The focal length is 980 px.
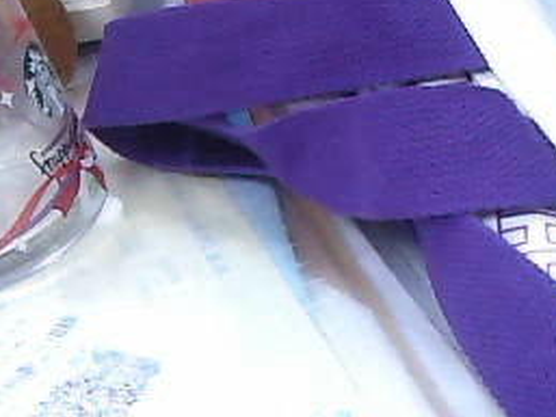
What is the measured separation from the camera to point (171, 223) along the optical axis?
0.334 metres

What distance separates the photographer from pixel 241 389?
27.0 centimetres

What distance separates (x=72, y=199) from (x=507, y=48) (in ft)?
0.469

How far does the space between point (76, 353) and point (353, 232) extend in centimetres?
9.1

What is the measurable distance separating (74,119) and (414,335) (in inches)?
5.15

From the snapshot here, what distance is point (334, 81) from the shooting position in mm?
276

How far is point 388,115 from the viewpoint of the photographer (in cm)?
26.0

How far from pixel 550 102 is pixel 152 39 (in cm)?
11.9

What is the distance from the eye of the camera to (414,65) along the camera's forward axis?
0.273 metres

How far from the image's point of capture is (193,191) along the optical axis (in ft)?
1.134

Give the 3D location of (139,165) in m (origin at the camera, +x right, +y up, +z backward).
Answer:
(-0.049, 0.016, -0.362)

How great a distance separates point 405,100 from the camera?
260 mm

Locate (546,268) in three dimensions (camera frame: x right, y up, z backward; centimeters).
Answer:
(6.3, -1.5, -22.8)

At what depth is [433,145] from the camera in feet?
0.806

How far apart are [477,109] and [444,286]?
0.153 ft

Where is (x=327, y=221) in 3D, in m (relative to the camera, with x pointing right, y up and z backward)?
(0.016, -0.004, -0.324)

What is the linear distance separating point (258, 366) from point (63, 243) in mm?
83

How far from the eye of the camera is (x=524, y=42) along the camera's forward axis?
278 millimetres
